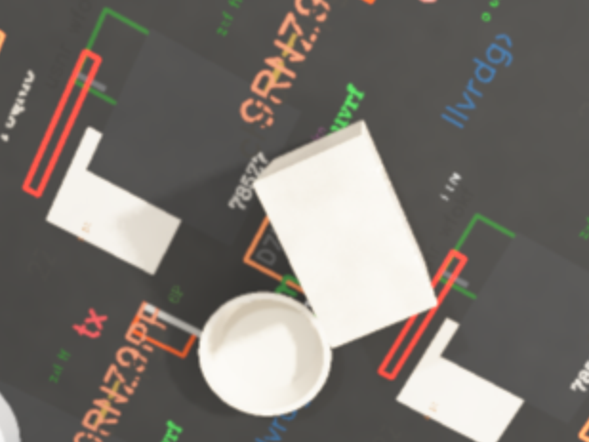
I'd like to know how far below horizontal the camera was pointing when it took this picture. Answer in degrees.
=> About 77°.
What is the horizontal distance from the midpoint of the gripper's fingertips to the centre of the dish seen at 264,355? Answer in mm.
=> About 110 mm.
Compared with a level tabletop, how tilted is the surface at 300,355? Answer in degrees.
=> About 0°.
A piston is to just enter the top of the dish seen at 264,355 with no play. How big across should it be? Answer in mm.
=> About 64 mm.
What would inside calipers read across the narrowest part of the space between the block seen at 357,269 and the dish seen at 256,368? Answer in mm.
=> About 12 mm.
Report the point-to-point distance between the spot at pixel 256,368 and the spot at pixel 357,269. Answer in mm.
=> About 120 mm.
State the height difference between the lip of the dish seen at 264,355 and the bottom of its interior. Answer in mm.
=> About 16 mm.
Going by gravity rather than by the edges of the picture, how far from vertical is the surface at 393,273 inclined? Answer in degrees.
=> About 90°.
